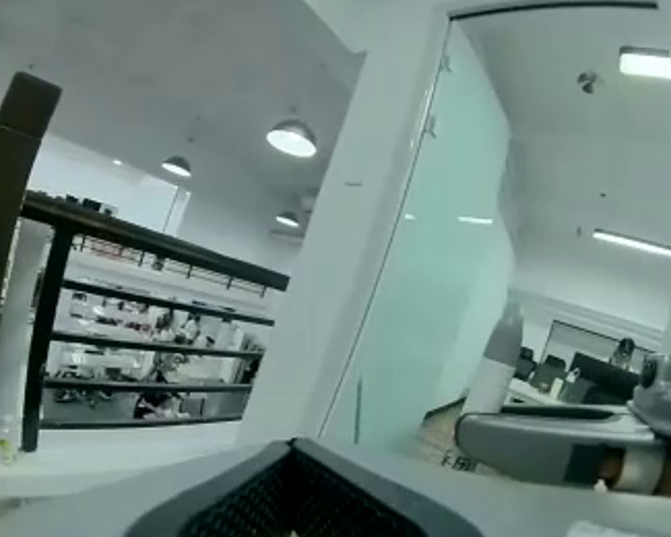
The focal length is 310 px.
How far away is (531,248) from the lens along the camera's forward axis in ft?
16.51

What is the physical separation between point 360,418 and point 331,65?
1.79 metres

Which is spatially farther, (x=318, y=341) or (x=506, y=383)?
(x=318, y=341)

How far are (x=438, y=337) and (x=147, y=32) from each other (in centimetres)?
469.2

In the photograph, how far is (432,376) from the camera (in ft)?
5.63

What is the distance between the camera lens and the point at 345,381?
112.3cm

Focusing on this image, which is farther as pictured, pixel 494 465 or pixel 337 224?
pixel 337 224

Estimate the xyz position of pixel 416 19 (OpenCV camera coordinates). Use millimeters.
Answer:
(417, -1174, 1284)

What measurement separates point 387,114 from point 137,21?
391.6cm

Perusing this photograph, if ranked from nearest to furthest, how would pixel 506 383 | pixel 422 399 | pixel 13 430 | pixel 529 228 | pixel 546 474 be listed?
pixel 546 474
pixel 506 383
pixel 13 430
pixel 422 399
pixel 529 228

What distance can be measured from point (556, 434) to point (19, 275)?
4.115ft

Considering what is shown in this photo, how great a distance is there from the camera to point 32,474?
587mm

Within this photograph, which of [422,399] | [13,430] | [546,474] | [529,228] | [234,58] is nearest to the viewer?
[546,474]

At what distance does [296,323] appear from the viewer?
1.24 metres

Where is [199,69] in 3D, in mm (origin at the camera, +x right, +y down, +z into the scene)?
(-1793, -2840, 3706)

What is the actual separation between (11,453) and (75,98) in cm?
551.2

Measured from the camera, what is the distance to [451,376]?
374.1 cm

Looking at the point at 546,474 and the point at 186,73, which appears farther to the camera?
the point at 186,73

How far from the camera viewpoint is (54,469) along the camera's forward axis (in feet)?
2.17

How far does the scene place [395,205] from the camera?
115.0 cm

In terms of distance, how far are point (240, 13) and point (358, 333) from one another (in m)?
3.51

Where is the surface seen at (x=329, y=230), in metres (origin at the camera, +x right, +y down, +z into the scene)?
(-0.024, -0.156, 1.269)

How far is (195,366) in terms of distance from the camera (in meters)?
6.45
